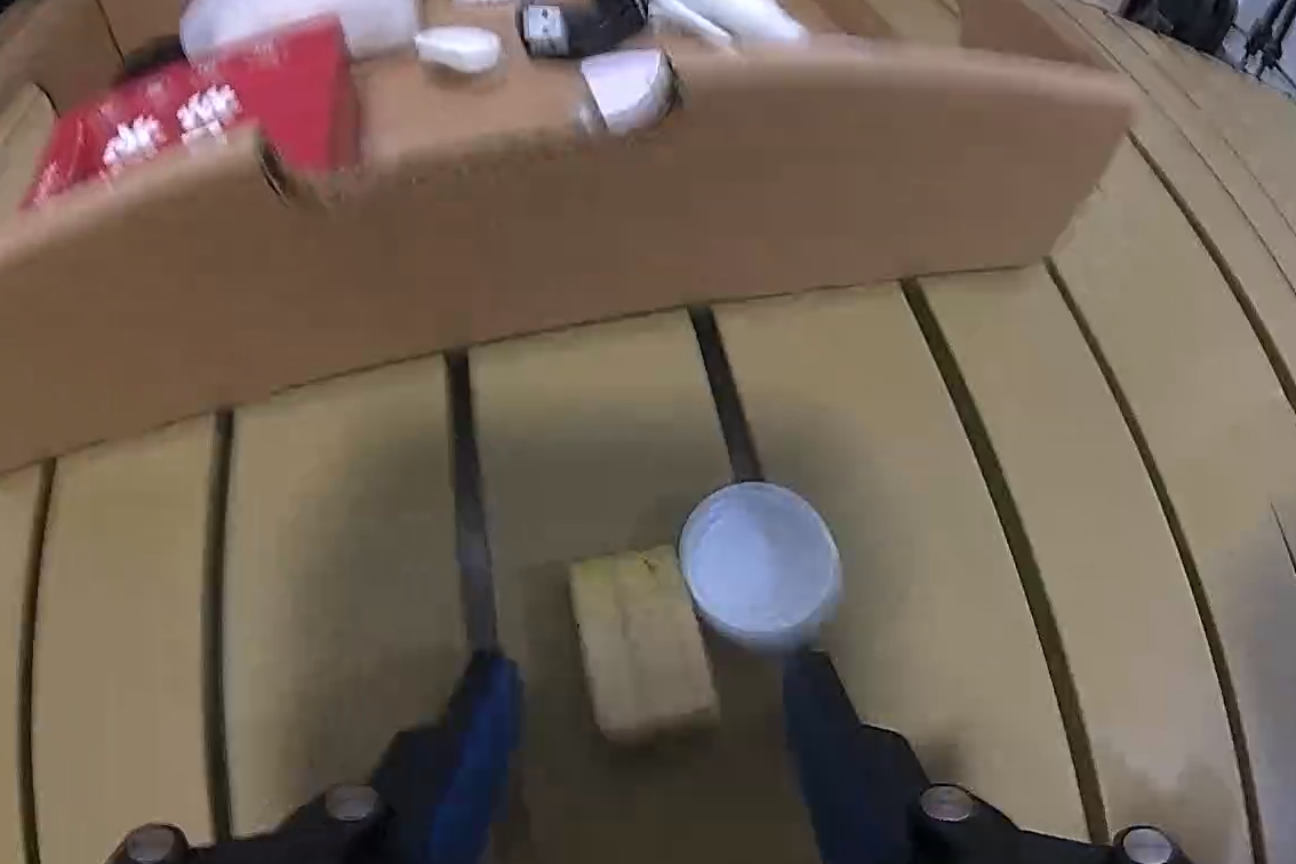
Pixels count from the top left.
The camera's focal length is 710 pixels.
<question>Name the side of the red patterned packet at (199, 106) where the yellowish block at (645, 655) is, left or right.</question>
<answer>right</answer>
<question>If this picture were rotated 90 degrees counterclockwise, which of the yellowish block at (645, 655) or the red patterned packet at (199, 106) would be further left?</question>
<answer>the red patterned packet</answer>
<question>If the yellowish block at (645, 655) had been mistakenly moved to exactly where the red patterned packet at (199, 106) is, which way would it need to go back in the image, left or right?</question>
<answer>right</answer>
